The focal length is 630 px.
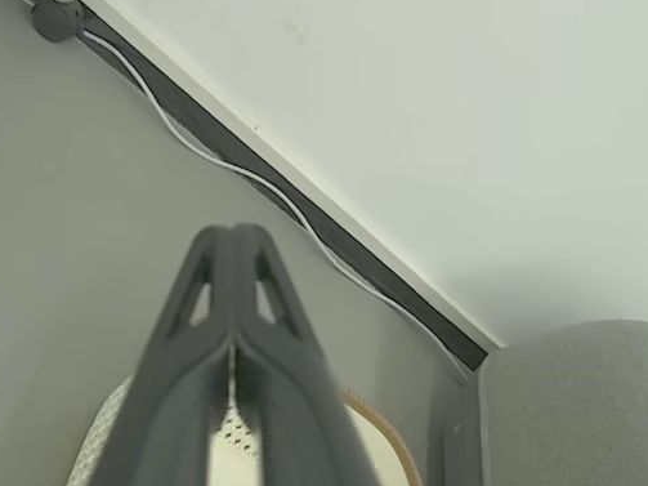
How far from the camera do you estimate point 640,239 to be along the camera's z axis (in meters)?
0.773

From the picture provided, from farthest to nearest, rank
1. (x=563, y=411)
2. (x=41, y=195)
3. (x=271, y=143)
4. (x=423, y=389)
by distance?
(x=423, y=389)
(x=271, y=143)
(x=563, y=411)
(x=41, y=195)

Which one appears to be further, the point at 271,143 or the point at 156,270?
the point at 271,143

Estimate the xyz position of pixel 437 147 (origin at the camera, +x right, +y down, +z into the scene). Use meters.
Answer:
(0.122, -0.106, 0.727)

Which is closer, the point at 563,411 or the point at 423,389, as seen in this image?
the point at 563,411

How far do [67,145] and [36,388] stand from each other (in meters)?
0.247

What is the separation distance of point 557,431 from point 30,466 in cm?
48.8

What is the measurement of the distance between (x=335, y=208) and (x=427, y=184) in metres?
0.112

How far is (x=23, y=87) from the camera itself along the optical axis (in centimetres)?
57.9

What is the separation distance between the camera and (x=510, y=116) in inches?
27.14

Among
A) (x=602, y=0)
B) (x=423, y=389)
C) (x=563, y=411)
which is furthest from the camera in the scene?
(x=423, y=389)

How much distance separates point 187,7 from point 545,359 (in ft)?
1.760

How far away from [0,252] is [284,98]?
35.5 centimetres

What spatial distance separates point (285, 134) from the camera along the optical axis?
0.739m

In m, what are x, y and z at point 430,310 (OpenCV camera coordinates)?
(0.137, 0.089, 0.885)

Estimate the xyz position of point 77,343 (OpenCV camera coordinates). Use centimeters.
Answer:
(-20.6, 8.6, 50.8)

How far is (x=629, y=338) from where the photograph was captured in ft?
2.287

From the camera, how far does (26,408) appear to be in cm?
45.1

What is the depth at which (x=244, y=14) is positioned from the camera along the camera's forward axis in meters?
0.641

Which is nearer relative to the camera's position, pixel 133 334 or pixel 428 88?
pixel 133 334

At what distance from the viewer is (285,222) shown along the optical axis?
79.0 cm

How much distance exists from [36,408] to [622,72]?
60.4cm

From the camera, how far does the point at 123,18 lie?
2.130ft
